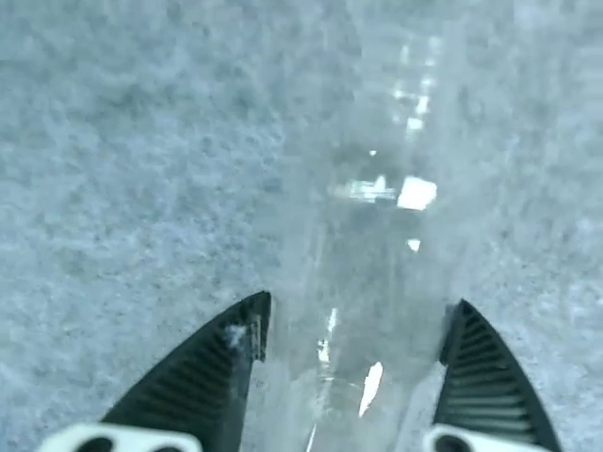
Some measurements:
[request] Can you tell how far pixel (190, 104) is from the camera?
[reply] It's 4.2 in away.
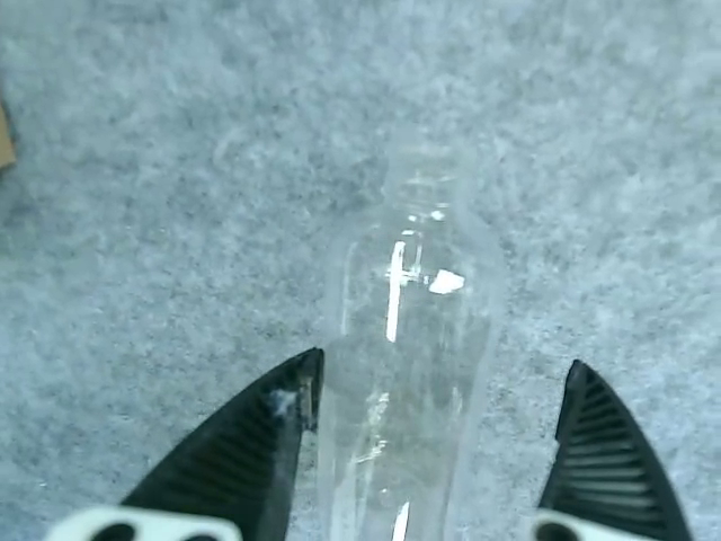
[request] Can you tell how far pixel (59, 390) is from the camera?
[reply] It's 6.5 in away.
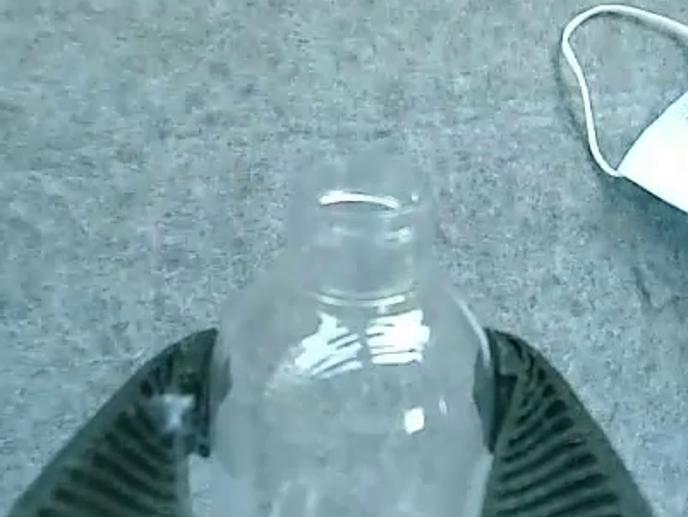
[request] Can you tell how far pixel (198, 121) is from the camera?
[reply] It's 10.0 in away.
